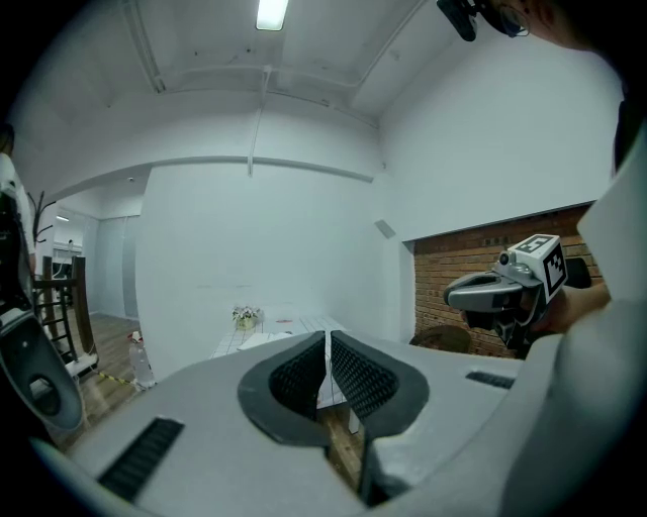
Operator: please estimate depth for the table at column 294, row 328
Robot: ~39.7 inches.
Operator: Who is nearer to the camera, pixel column 362, row 220 or pixel column 227, row 237?
Robot: Pixel column 227, row 237.
Operator: Please determine whether pixel column 204, row 295 is closer to the camera than pixel column 286, row 176. Yes or no?
Robot: Yes.
Operator: distance pixel column 189, row 247 and pixel column 204, row 295
Robot: ~16.1 inches.
